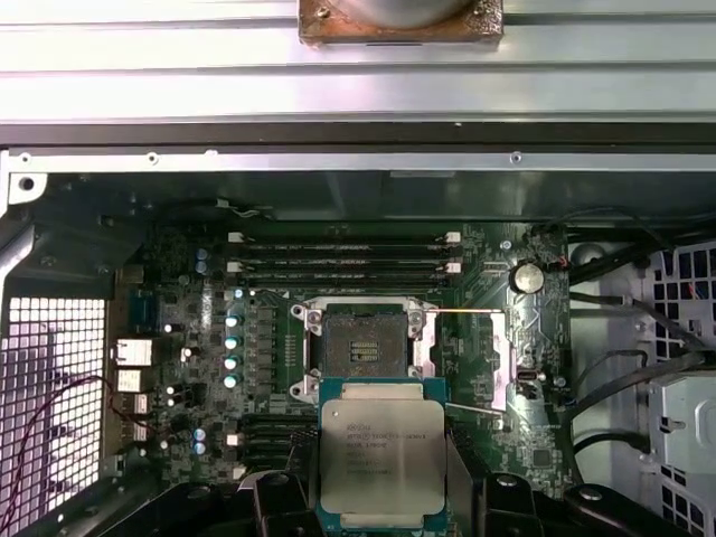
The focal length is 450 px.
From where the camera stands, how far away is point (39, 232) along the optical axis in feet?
0.615

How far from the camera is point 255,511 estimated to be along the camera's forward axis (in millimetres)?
100

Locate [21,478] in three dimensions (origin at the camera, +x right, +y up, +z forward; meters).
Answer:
(-0.159, -0.098, 0.209)

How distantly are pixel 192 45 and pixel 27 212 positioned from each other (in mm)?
222

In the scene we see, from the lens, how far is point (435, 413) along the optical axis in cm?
15.3

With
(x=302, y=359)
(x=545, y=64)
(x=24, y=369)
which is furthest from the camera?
(x=545, y=64)

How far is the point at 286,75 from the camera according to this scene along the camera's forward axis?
0.338m

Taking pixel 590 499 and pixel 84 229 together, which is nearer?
pixel 590 499

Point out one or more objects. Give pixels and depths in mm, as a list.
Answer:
- bare socket [366, 350]: 306 mm
- chip [380, 457]: 151 mm

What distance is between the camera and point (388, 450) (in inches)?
5.97

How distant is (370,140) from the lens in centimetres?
16.5

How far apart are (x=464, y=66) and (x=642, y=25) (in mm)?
139

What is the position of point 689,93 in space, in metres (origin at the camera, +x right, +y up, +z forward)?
(0.249, 0.134, 0.328)

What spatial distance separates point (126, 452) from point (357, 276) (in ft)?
0.635

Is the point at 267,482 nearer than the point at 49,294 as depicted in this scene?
Yes

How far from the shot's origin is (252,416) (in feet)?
0.992

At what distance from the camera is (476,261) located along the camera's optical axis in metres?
0.311

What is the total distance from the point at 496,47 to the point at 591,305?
0.207m
